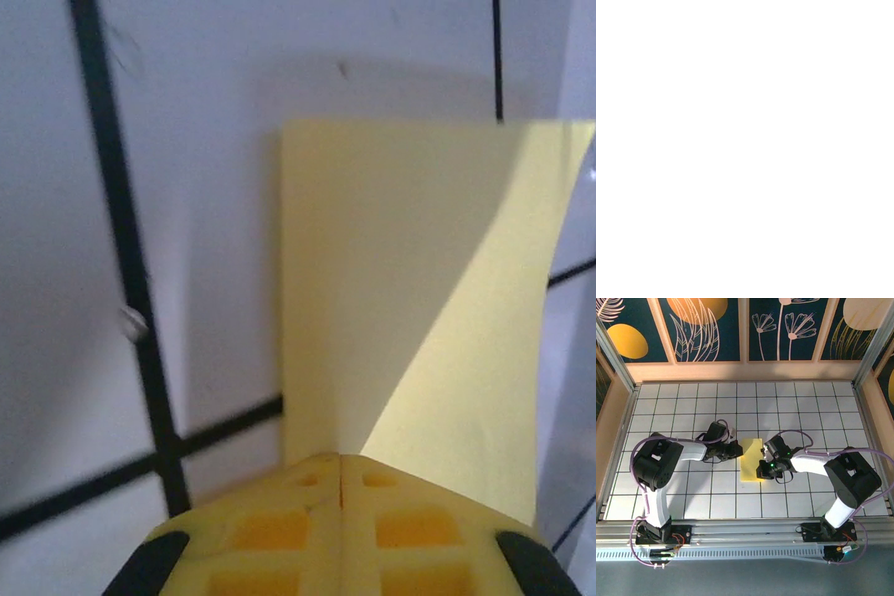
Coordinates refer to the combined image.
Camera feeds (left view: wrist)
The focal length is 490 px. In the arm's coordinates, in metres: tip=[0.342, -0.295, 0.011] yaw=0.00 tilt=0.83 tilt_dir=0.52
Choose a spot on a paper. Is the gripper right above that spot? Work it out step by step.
Paper: at (429, 275)
Where the gripper would land: (325, 475)
Gap right in the picture: about 0.029 m
Gap up in the picture: about 0.039 m
Picture right, in the arm's axes = (cos(yaw), sin(yaw)) = (cos(0.00), sin(0.00)) = (1.000, 0.000)
Picture up, in the arm's axes = (-sin(yaw), cos(yaw)) = (0.000, 1.000)
Move = gap right * picture right + gap up * picture up = 0.029 * (1.000, 0.000) + 0.039 * (0.000, 1.000) = (0.029, 0.039) m
Target = tip + move = (0.342, -0.295) + (0.029, 0.039) = (0.371, -0.256) m
Length of the move = sqrt(0.029^2 + 0.039^2) = 0.049 m
Lined up (within 0.02 m)? 0.049 >= 0.02, so no
